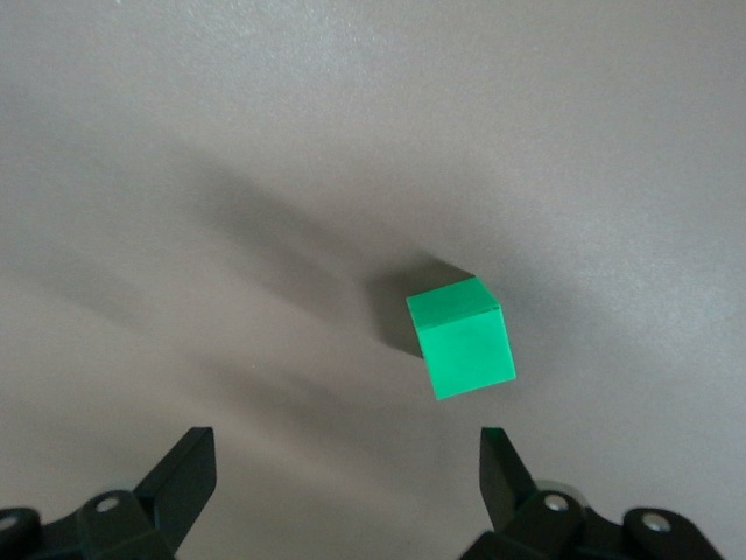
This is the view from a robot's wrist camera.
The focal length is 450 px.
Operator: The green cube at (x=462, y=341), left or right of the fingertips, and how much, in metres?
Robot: right: 0.042
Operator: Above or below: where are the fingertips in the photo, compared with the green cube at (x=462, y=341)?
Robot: below
